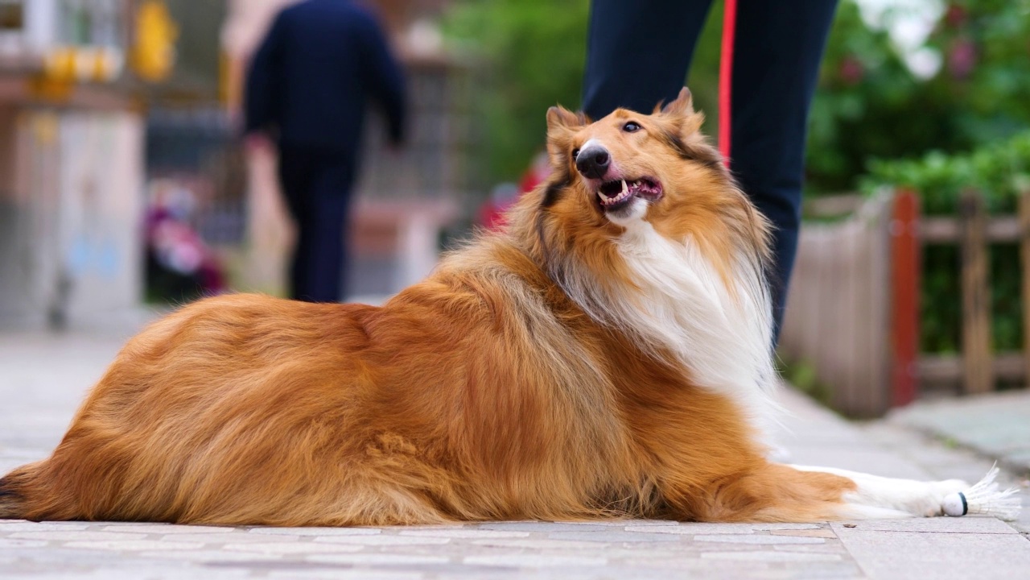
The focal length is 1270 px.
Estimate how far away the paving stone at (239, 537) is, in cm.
283.8
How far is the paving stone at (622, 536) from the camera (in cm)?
296.3
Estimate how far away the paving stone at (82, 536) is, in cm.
285.5
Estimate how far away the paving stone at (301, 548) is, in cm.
273.4
